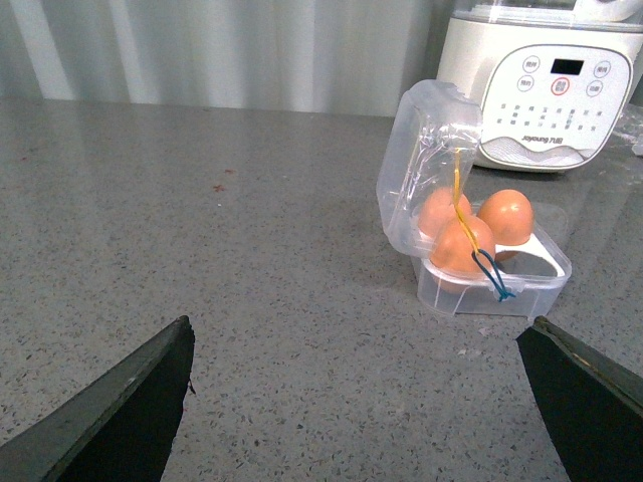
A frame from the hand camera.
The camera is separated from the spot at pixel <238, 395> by 21.1cm.
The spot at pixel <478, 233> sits 25.5cm from the camera.
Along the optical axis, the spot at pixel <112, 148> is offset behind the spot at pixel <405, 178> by 29.5cm.
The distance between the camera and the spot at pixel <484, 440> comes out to 19.5cm.
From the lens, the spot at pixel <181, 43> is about 67.5cm away.
